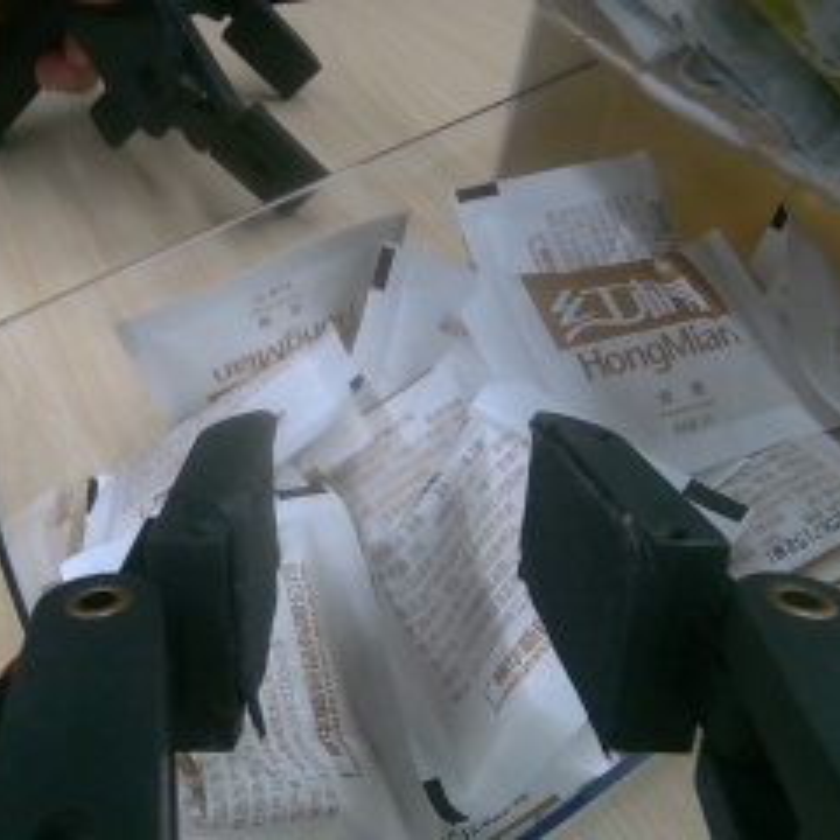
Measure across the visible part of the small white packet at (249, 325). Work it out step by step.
Real size ≈ 5.5 cm
Edge pixels: (145, 374), (373, 267)
Size in the image = √((373 - 145)² + (374 - 267)²) = 252 px
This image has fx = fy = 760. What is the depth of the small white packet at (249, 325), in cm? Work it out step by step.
Depth = focal length · real size / size in the image = 760 · 5.5 / 252 = 16.6 cm
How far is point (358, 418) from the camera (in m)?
0.145
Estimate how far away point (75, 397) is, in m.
0.165
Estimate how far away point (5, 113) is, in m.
0.273
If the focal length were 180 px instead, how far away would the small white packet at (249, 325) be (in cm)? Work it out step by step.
Depth = focal length · real size / size in the image = 180 · 5.5 / 252 = 3.9 cm
